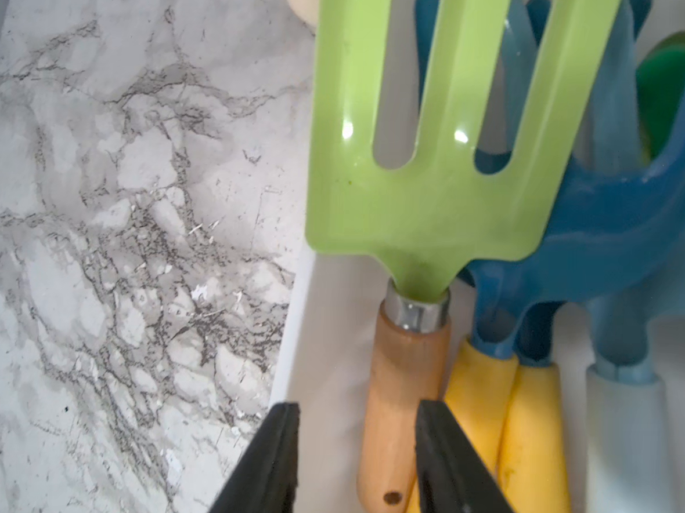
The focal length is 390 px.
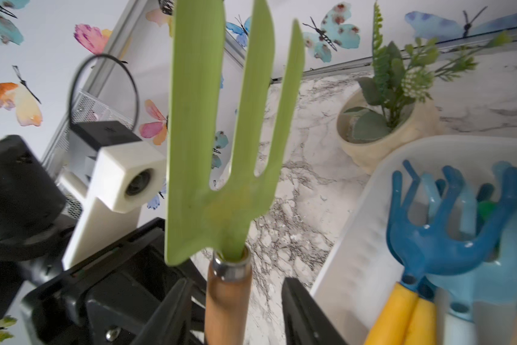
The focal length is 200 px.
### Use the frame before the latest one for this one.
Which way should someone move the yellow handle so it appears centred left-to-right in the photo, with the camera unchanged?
Left

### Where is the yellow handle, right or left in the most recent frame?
Right

